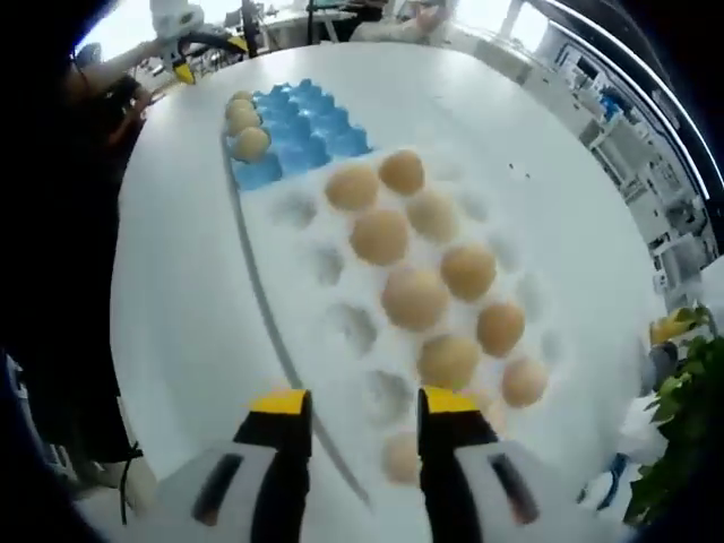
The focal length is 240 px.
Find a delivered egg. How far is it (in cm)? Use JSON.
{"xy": [415, 294], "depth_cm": 15.0}
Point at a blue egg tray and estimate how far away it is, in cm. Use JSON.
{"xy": [310, 130], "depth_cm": 21.8}
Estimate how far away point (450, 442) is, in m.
0.062
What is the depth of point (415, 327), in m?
0.150
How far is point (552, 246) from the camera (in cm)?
23.3
